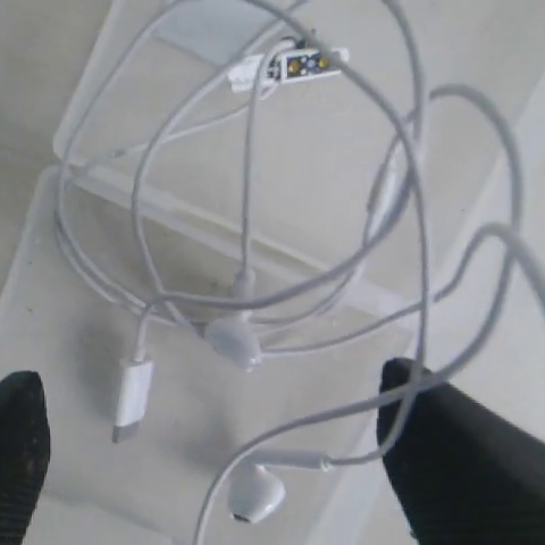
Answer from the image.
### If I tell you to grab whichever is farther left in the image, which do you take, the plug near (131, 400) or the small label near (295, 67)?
the plug

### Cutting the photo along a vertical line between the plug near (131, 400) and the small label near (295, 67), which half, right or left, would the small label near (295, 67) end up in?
right

